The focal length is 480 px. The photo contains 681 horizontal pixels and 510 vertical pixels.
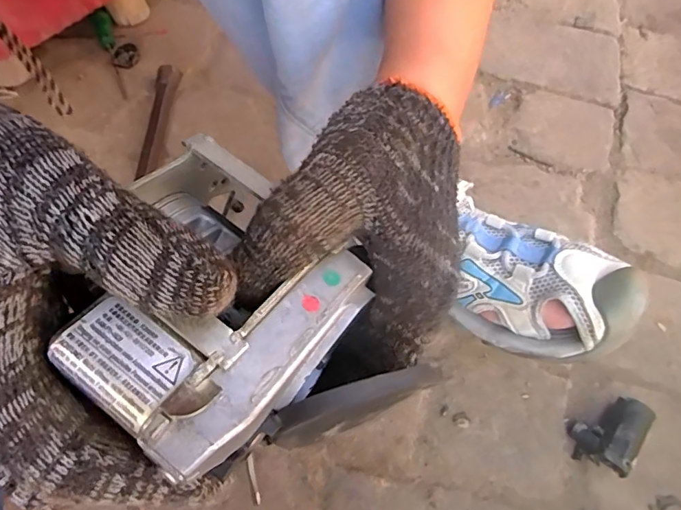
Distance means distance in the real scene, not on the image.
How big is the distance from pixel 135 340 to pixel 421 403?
1.125 ft

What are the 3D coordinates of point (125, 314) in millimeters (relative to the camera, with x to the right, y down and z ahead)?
(-62, 17, 140)

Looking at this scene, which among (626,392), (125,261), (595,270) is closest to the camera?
(125,261)

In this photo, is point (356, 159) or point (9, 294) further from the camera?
point (356, 159)

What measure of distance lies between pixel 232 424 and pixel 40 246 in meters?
0.071

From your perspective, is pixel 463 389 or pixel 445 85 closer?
pixel 445 85

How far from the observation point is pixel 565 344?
0.325 meters

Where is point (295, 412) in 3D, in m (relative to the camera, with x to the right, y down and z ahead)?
(-0.014, 0.049, 0.151)

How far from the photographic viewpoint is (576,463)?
41.5 centimetres

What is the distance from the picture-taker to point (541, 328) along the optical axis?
1.084 ft

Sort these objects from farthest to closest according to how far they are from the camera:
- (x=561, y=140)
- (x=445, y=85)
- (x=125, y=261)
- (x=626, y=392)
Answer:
(x=561, y=140)
(x=626, y=392)
(x=445, y=85)
(x=125, y=261)

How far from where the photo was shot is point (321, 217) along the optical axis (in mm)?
150

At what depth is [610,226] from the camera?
511 mm

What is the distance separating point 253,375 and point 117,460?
0.046 metres

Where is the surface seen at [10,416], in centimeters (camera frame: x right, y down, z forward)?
(-8.7, 4.3, 12.9)

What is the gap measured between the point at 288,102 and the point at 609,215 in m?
0.401

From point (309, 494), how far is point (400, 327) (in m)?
0.278

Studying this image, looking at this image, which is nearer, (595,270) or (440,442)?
(595,270)

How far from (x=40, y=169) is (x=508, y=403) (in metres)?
0.416

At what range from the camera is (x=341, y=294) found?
0.158 meters

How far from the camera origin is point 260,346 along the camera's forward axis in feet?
0.468

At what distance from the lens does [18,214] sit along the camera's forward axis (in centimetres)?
12.8

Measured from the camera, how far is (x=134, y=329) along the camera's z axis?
0.453ft
